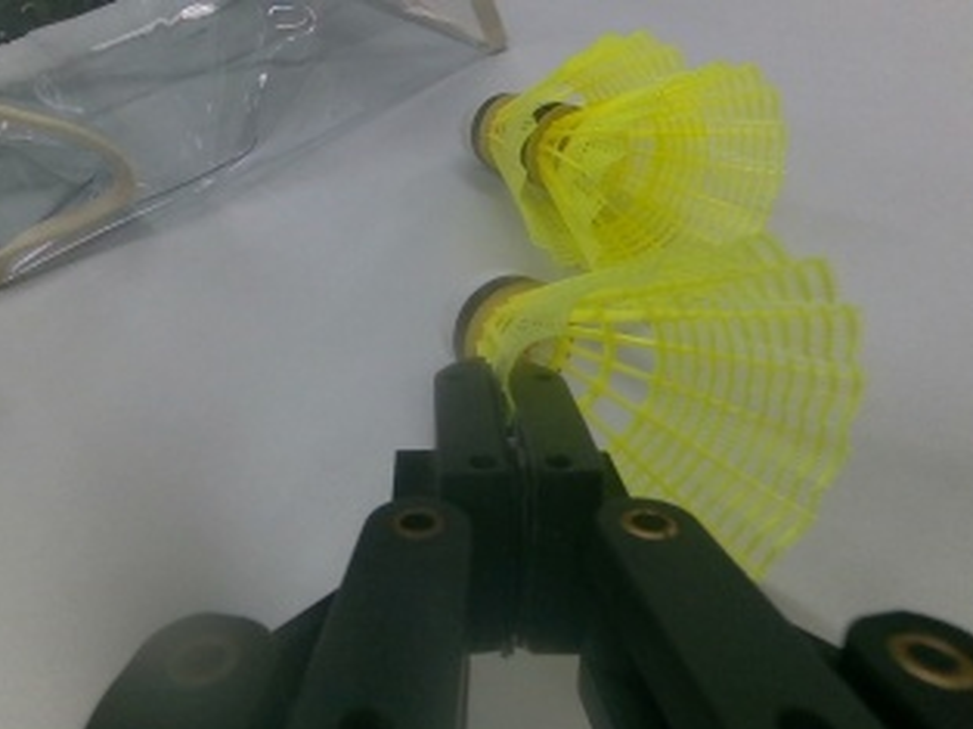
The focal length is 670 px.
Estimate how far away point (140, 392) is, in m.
0.201
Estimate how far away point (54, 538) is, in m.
0.171
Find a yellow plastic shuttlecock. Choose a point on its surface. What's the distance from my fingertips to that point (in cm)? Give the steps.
Where the fingertips would meet: pixel (488, 422), depth ≈ 11.2 cm
Yellow plastic shuttlecock: pixel (680, 181), depth ≈ 20.0 cm
Ahead = object depth − fingertip depth = 20.0 − 11.2 = 8.8 cm
Right of the fingertips ≈ 6.4 cm
Down from the fingertips ≈ -6.6 cm
Distance = √(ahead² + right² + down²) = √(8.8² + 6.4² + (-6.6)²) = 12.7 cm
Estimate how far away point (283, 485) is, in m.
0.172
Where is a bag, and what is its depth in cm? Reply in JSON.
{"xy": [137, 100], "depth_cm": 33.7}
